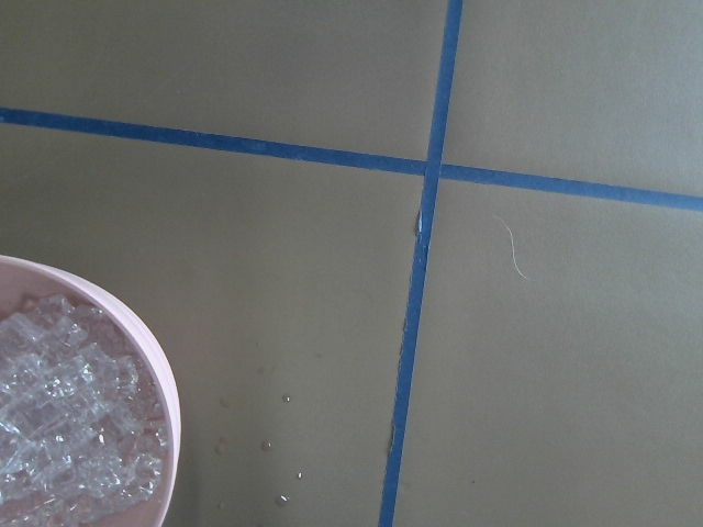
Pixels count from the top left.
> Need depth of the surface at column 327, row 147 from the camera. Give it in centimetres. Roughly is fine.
35
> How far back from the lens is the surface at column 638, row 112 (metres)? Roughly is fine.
0.36
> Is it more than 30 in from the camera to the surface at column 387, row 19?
no
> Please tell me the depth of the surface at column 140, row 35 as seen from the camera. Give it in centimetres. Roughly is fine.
34
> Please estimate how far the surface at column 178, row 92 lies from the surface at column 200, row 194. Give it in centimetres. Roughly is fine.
7
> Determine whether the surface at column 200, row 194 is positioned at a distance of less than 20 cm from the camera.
no
